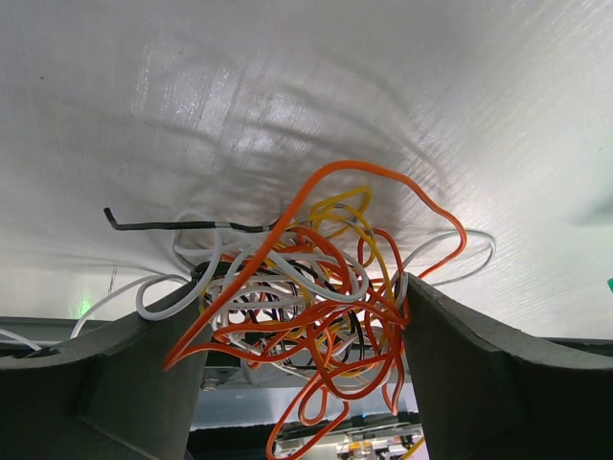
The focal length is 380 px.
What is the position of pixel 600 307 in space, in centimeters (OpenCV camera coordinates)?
(20.7, 4.5, 25.5)

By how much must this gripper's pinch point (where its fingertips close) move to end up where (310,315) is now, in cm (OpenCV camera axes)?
(0.4, 0.5, -3.7)

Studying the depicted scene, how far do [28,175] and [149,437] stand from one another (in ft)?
0.231

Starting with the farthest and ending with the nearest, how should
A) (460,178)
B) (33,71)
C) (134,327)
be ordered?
(460,178)
(134,327)
(33,71)

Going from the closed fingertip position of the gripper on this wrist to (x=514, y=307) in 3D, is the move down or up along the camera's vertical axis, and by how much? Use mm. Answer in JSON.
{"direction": "down", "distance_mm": 24}

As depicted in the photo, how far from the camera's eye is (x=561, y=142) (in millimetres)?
102

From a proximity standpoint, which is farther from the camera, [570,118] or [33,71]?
[570,118]

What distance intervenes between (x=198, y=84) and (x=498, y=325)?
0.088 m

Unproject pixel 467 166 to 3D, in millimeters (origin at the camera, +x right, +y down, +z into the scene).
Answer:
(48, -22, 107)

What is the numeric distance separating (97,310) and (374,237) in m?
0.128

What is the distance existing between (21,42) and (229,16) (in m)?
0.036

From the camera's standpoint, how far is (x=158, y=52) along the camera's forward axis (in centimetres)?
6.8

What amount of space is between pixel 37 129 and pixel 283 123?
0.174 feet

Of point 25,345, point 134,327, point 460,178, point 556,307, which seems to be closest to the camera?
point 134,327

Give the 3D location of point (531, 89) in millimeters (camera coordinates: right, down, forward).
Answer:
(53, -36, 85)

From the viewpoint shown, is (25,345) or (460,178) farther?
(25,345)

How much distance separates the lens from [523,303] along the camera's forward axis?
0.755 feet

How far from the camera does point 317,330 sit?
124 millimetres

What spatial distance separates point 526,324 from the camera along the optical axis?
10.97 inches

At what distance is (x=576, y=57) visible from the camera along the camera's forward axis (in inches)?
3.09

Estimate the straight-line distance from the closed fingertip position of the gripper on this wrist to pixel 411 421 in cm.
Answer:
88.3

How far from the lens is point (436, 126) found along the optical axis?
9.2 cm

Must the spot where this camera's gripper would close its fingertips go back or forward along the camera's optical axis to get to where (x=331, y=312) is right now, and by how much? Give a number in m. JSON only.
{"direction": "back", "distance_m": 0.028}

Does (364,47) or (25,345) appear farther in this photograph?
(25,345)

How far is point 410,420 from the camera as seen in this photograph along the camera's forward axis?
888 mm

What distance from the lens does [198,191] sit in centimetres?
10.5

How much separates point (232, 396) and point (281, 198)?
34.7cm
